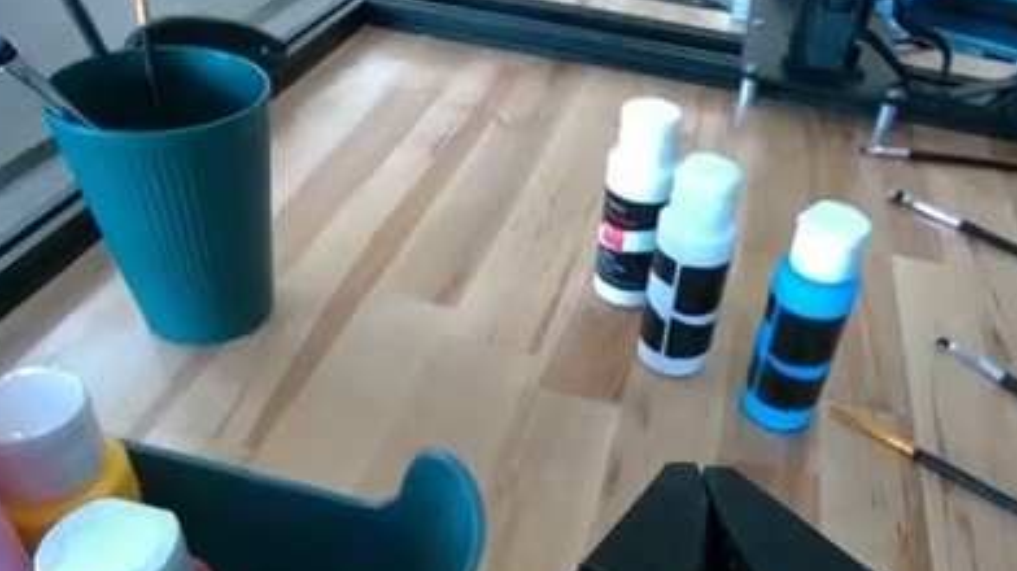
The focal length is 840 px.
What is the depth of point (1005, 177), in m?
0.594
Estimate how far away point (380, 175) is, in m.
0.499
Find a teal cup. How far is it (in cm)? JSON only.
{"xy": [169, 185], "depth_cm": 30.8}
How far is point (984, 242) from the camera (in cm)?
52.2
